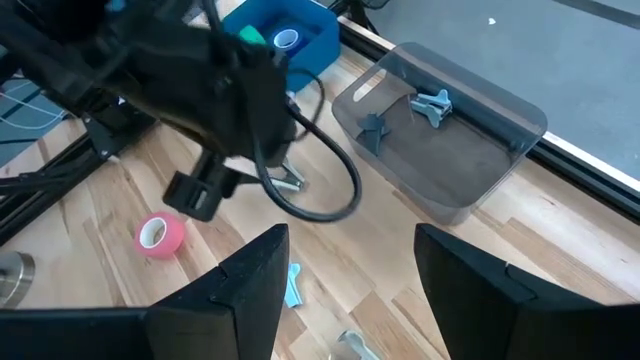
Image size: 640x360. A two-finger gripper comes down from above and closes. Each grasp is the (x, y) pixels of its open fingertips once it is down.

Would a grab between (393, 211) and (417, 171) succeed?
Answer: Yes

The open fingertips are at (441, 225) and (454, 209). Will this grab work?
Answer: No

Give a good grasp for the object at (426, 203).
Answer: [[389, 193], [403, 176]]

